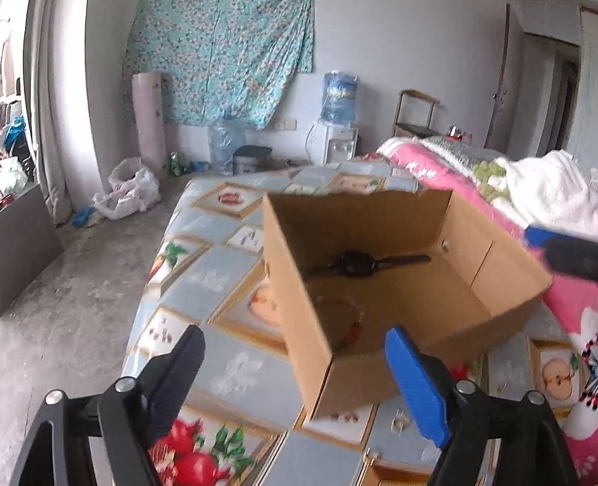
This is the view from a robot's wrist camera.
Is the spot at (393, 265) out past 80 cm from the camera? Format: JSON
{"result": false}

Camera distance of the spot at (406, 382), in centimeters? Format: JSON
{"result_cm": 8.3}

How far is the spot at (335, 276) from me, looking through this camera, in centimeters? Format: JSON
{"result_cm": 35.8}

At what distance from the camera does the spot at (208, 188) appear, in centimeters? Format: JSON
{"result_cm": 54.8}

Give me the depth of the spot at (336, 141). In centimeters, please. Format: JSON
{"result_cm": 177.1}

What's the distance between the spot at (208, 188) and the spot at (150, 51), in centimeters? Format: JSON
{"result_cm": 154.5}

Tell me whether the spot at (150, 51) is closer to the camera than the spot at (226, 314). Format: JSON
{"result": false}

